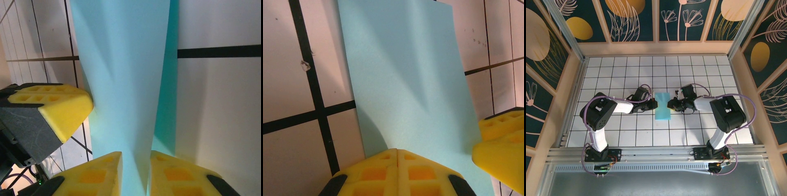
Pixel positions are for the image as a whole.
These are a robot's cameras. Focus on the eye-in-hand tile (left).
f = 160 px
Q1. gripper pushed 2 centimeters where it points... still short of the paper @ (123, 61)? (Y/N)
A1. Y

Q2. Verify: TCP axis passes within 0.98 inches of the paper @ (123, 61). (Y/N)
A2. N

